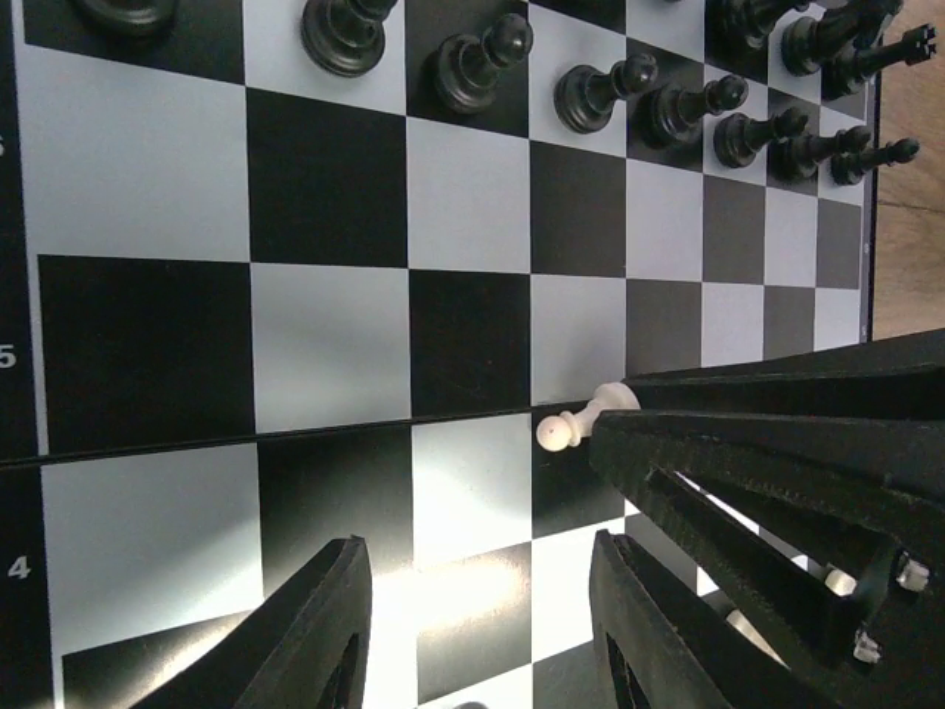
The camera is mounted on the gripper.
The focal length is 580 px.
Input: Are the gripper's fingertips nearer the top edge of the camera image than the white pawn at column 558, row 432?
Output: No.
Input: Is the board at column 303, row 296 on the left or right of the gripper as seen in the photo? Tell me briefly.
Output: Left for the board.
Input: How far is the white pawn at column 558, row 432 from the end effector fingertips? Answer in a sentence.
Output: That's about 4.8 centimetres.
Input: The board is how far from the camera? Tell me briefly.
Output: Looks like 11.1 centimetres.
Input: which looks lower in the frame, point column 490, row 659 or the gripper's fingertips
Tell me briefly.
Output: Point column 490, row 659 is lower in the frame.
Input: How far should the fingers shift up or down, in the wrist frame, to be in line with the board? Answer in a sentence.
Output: Moving 3.6 centimetres up aligns it.
